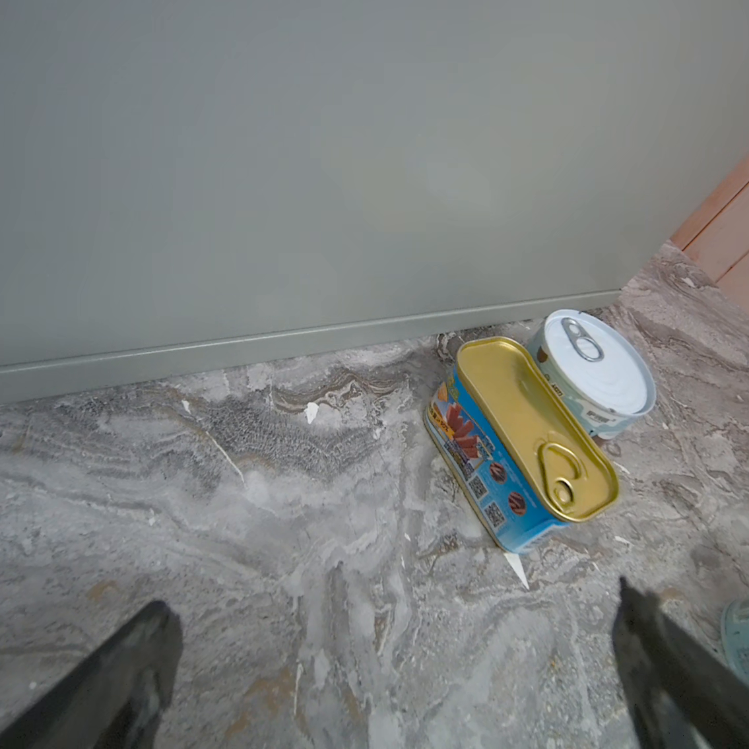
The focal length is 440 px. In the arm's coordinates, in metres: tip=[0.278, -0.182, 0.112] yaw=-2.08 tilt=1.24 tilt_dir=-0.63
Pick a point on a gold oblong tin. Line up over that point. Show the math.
Gold oblong tin: pixel (570, 472)
Spot straight below the gripper: (295, 705)
Offset right in the image ≈ 0.115 m
Offset up in the image ≈ 0.086 m
Image right, in the arm's axes = (cos(yaw), sin(yaw)) = (cos(-2.08), sin(-2.08)) = (-0.487, -0.873)
Image up, in the arm's axes = (-sin(yaw), cos(yaw)) = (0.873, -0.487)
Move = offset right × image right + offset up × image up = 0.115 × (-0.487, -0.873) + 0.086 × (0.873, -0.487) = (0.019, -0.142) m
Target = tip + move = (0.278, -0.182) + (0.019, -0.142) = (0.297, -0.324) m
Distance to move = √(0.019² + (-0.142)²) = 0.143 m
Lined up already (within 0.02 m)? 0.143 ≥ 0.02, so no
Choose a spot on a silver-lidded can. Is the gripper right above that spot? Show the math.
Silver-lidded can: pixel (592, 365)
Spot straight below the gripper: (295, 705)
Offset right in the image ≈ 0.141 m
Offset up in the image ≈ 0.150 m
Image right, in the arm's axes = (cos(yaw), sin(yaw)) = (cos(-2.08), sin(-2.08)) = (-0.487, -0.873)
Image up, in the arm's axes = (-sin(yaw), cos(yaw)) = (0.873, -0.487)
Move = offset right × image right + offset up × image up = 0.141 × (-0.487, -0.873) + 0.150 × (0.873, -0.487) = (0.062, -0.196) m
Target = tip + move = (0.278, -0.182) + (0.062, -0.196) = (0.340, -0.378) m
Distance to move = √(0.062² + (-0.196)²) = 0.206 m
Lined up (within 0.02 m)? 0.206 ≥ 0.02, so no
